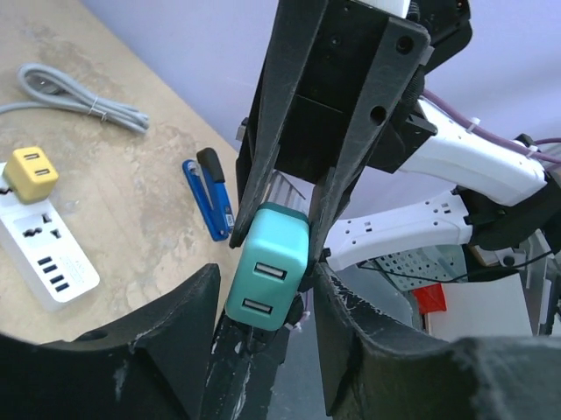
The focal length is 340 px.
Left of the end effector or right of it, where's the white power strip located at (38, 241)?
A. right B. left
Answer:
B
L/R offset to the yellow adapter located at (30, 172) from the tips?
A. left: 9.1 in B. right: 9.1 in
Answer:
A
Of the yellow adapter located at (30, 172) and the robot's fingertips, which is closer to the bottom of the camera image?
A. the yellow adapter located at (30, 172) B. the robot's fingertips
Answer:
B
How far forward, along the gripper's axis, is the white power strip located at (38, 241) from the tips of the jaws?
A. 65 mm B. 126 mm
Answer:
B
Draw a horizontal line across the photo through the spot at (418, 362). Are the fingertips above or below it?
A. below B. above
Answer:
B
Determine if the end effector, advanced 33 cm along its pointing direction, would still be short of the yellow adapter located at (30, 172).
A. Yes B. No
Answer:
B
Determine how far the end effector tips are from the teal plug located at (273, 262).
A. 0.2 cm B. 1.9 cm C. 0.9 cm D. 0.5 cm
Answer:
B
